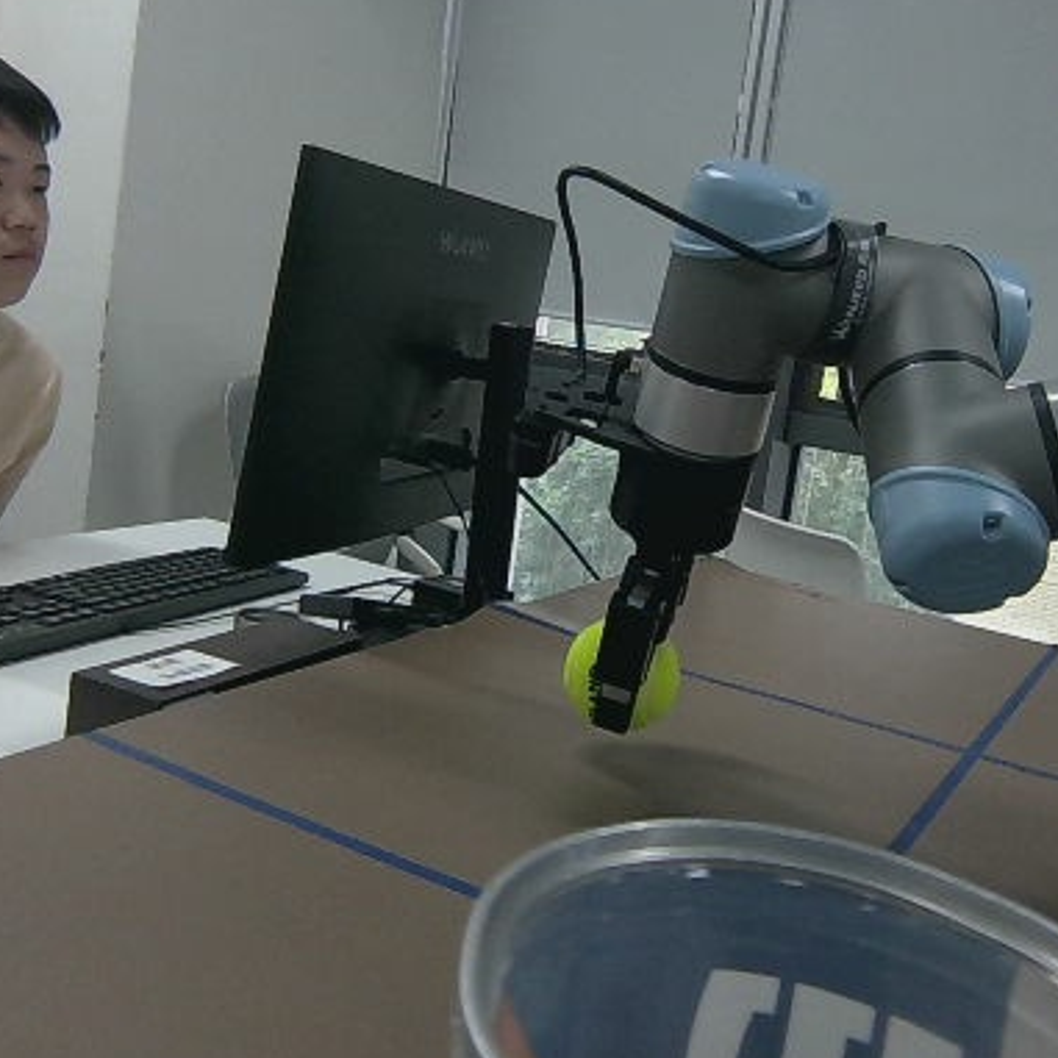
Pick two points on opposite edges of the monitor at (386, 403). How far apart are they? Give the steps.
Physical size ≈ 31.7 cm
Endpoints: (360, 543), (429, 180)
Size in pixels = √((429 - 360)² + (543 - 180)²) = 369 px
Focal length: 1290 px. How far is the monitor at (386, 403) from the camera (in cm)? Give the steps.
Depth = focal length × physical size / size in pixels = 1290 × 31.7 / 369 = 110.8 cm
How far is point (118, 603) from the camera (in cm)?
120.5
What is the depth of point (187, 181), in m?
2.265
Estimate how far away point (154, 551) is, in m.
1.473
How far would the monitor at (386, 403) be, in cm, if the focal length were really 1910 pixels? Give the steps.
Depth = focal length × physical size / size in pixels = 1910 × 31.7 / 369 = 164.1 cm
